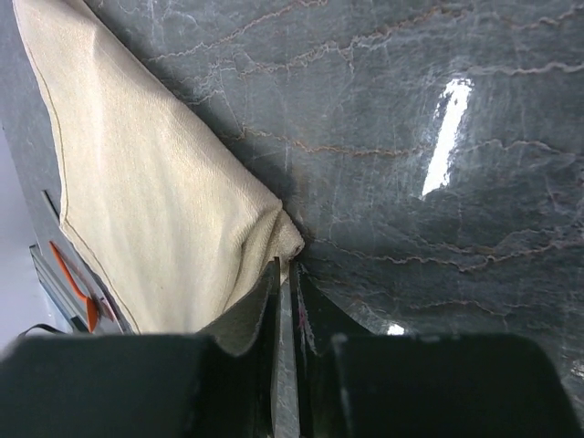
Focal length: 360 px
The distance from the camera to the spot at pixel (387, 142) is 108 mm.
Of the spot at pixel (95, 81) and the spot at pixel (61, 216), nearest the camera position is the spot at pixel (95, 81).
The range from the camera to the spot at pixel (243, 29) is 133 mm.
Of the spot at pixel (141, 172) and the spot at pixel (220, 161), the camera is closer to the spot at pixel (220, 161).
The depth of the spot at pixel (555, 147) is 80 mm.
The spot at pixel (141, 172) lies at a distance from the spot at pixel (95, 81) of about 60 mm.
